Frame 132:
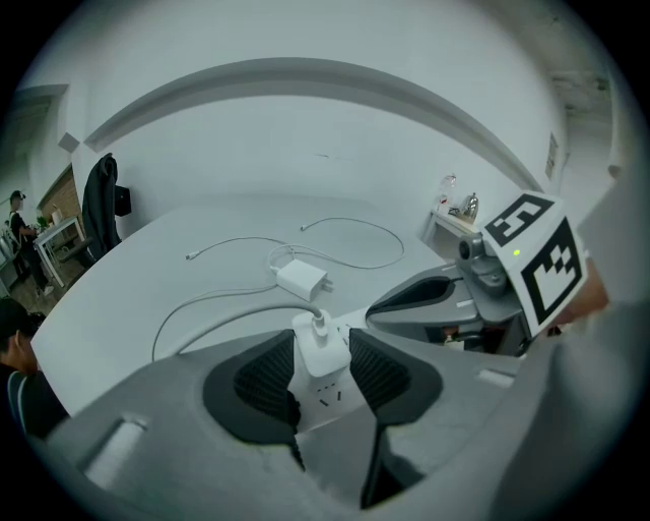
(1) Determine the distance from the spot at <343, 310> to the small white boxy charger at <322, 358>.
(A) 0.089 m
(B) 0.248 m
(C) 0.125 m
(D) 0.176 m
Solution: C
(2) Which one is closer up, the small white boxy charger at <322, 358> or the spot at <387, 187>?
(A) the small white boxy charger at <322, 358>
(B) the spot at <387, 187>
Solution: A
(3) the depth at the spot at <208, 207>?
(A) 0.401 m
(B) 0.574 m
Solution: B
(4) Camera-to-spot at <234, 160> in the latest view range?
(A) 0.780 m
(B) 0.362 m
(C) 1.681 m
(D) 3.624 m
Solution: A
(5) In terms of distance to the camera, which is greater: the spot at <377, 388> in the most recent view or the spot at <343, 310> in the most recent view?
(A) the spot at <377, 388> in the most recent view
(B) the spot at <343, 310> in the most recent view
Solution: B
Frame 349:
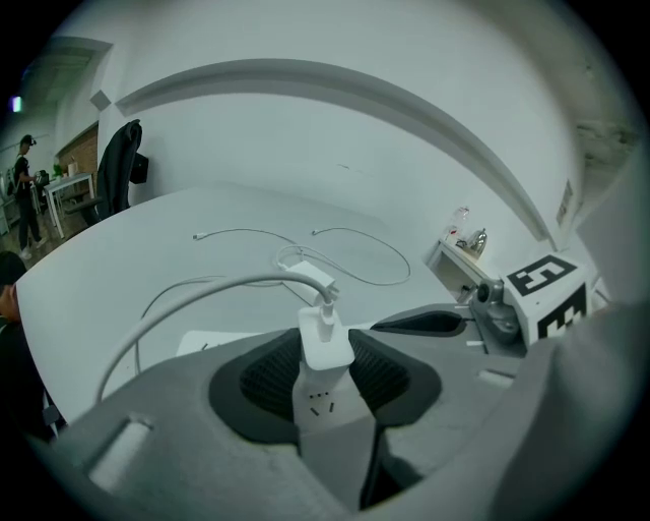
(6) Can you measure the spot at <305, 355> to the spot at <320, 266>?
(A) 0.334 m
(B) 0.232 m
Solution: B
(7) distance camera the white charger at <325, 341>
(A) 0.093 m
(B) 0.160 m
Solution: A
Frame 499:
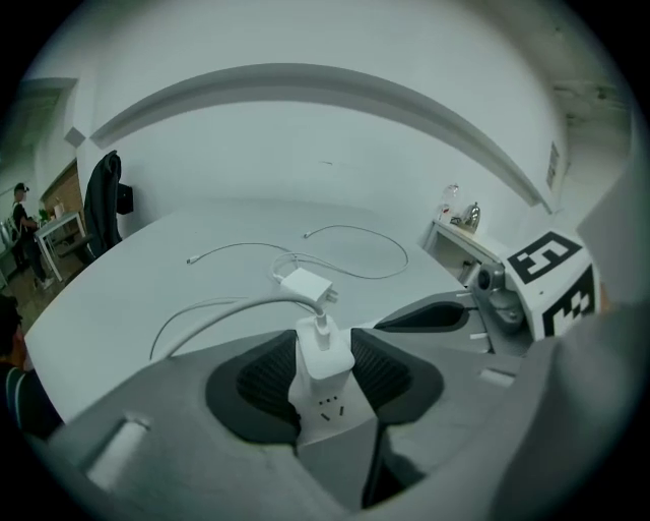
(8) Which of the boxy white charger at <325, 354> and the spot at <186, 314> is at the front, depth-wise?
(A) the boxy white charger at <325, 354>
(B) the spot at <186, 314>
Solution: A
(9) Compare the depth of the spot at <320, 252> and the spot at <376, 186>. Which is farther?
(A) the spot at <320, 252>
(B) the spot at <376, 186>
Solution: B
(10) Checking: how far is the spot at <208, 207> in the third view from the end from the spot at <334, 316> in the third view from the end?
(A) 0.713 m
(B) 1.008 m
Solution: A
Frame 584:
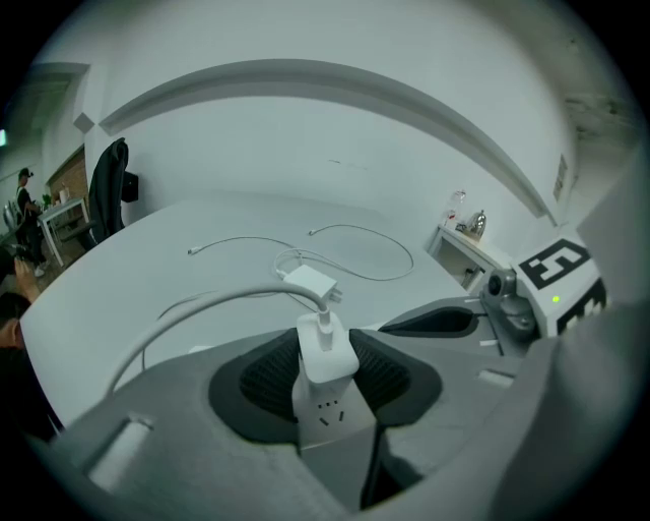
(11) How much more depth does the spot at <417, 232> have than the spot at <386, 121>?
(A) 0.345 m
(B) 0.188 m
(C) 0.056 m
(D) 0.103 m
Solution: A
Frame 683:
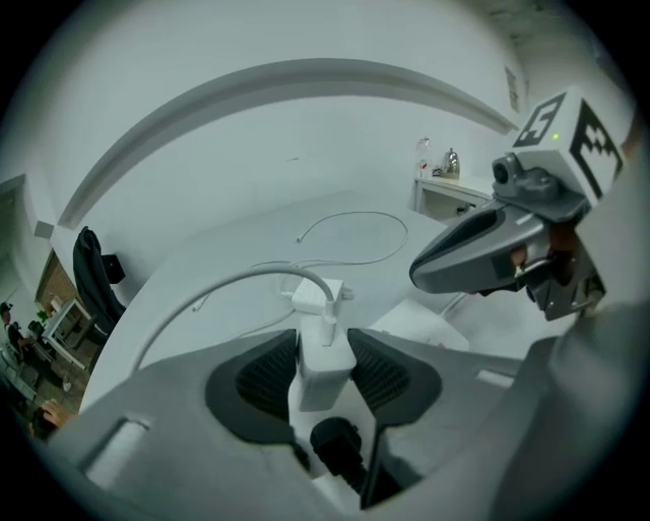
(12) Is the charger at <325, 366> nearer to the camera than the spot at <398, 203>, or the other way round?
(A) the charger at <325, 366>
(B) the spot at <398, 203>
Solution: A
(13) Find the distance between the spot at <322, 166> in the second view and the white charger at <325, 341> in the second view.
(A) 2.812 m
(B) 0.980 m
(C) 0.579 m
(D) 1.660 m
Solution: B
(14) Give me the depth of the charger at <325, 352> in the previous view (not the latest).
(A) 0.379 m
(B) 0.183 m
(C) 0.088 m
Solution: C
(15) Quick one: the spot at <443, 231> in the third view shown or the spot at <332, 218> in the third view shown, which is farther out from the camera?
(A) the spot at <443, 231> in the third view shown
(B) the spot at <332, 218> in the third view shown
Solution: A
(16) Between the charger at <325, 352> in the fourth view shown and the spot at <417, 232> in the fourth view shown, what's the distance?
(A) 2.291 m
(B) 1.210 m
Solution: B
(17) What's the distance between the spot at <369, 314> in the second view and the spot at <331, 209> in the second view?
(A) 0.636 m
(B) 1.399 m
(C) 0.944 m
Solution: A
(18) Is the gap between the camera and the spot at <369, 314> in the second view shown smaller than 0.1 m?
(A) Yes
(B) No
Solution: B
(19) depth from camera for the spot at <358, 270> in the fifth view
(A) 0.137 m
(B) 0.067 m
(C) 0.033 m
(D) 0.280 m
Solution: D
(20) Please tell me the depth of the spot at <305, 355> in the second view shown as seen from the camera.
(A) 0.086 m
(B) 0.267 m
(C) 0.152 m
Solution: A
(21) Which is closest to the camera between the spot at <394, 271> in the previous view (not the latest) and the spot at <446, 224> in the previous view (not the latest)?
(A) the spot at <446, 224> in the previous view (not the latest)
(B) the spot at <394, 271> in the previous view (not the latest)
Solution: B
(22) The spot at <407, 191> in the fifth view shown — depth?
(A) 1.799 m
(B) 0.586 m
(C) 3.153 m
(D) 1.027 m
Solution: D
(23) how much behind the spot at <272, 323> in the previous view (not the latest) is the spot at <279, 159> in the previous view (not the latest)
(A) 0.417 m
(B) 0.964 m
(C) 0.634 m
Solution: C
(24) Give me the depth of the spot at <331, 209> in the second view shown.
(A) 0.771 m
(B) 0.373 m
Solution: A
